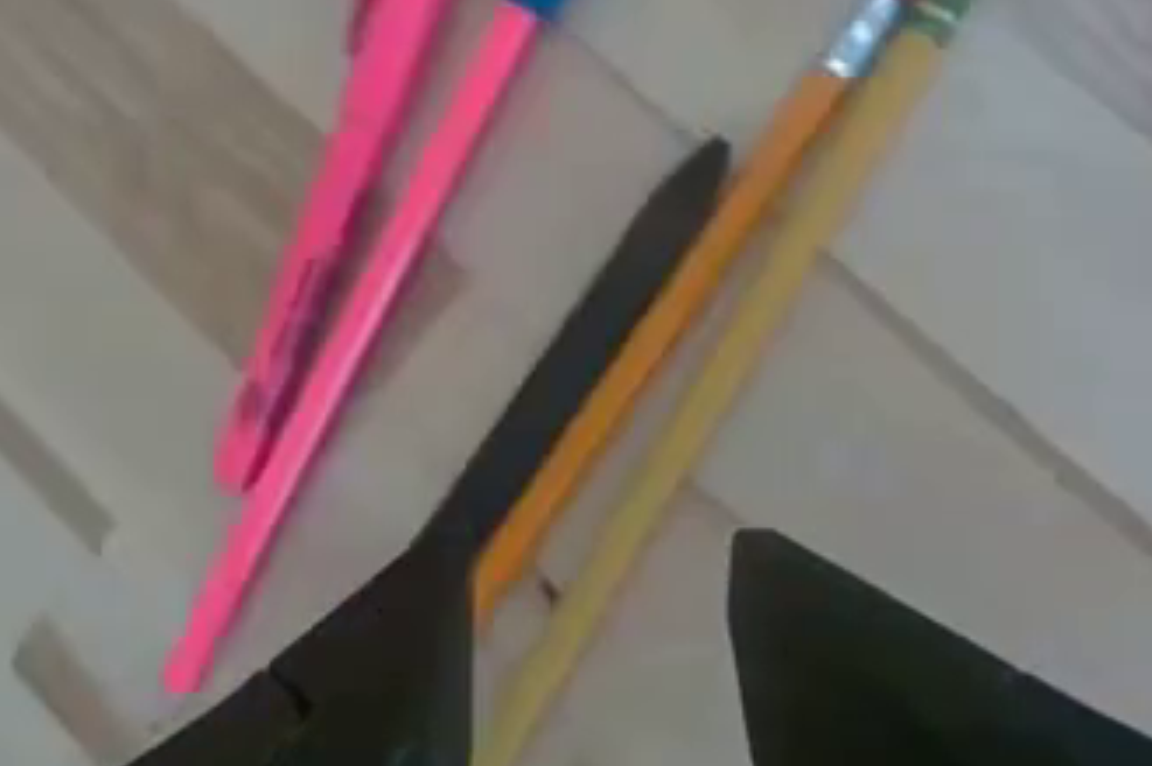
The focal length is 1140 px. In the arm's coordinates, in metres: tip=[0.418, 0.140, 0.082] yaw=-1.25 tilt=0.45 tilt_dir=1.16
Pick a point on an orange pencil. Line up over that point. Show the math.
Orange pencil: at (810, 103)
Where the gripper would land: (737, 455)
Gap right in the image ≈ 0.011 m
Gap up in the image ≈ 0.059 m
Image right, in the arm's axes = (cos(yaw), sin(yaw)) = (cos(-1.25), sin(-1.25)) = (0.315, -0.949)
Image up, in the arm's axes = (-sin(yaw), cos(yaw)) = (0.949, 0.315)
Move = gap right × image right + gap up × image up = 0.011 × (0.315, -0.949) + 0.059 × (0.949, 0.315) = (0.059, 0.008) m
Target = tip + move = (0.418, 0.140) + (0.059, 0.008) = (0.477, 0.148) m
Length of the move = √(0.059² + 0.008²) = 0.060 m
Lined up before the move (within 0.02 m)? 0.060 ≥ 0.02, so no
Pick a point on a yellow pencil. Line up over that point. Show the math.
Yellow pencil: at (880, 110)
Where the gripper would land: (737, 455)
Gap right in the image ≈ 0.022 m
Gap up in the image ≈ 0.058 m
Image right, in the arm's axes = (cos(yaw), sin(yaw)) = (cos(-1.25), sin(-1.25)) = (0.315, -0.949)
Image up, in the arm's axes = (-sin(yaw), cos(yaw)) = (0.949, 0.315)
Move = gap right × image right + gap up × image up = 0.022 × (0.315, -0.949) + 0.058 × (0.949, 0.315) = (0.062, -0.003) m
Target = tip + move = (0.418, 0.140) + (0.062, -0.003) = (0.480, 0.137) m
Length of the move = √(0.062² + (-0.003)²) = 0.062 m
Lined up before the move (within 0.02 m)? 0.062 ≥ 0.02, so no
